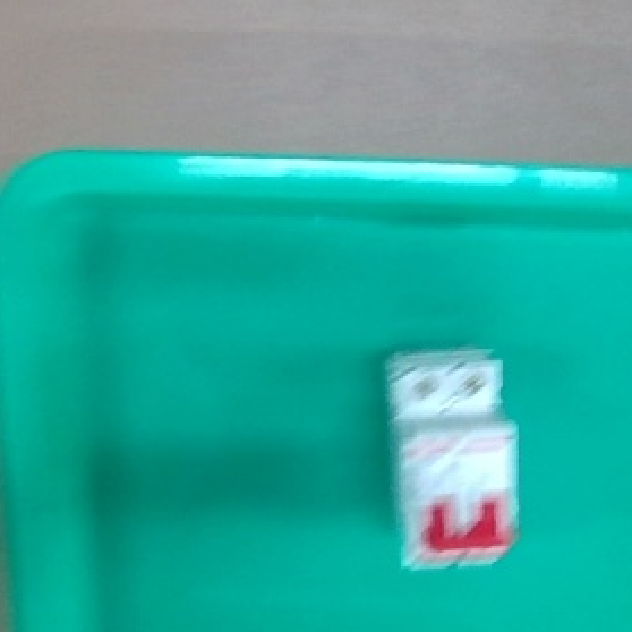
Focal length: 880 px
The real width of the circuit breaker is roughly 0.042 m.
The overall length of the circuit breaker works out to 0.077 m.
In this image, the depth of the circuit breaker is roughly 0.301 m.
